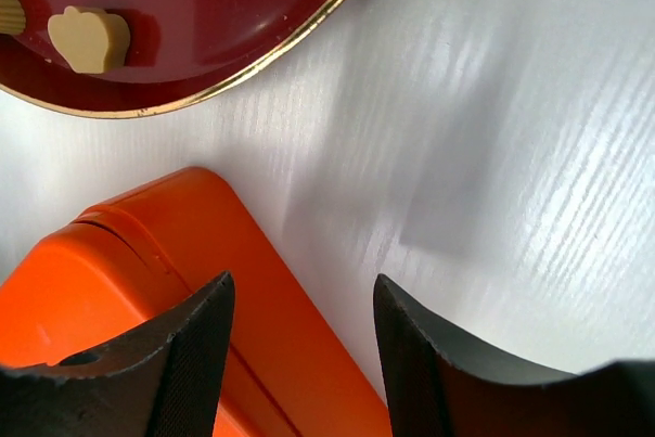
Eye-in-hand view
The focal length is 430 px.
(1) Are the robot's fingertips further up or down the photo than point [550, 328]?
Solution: Up.
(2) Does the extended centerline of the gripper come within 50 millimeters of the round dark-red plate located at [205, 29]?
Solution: No.
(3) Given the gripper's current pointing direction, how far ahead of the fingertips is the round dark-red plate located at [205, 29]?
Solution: 0.076 meters.
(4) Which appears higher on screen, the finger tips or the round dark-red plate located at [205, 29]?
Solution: The round dark-red plate located at [205, 29].
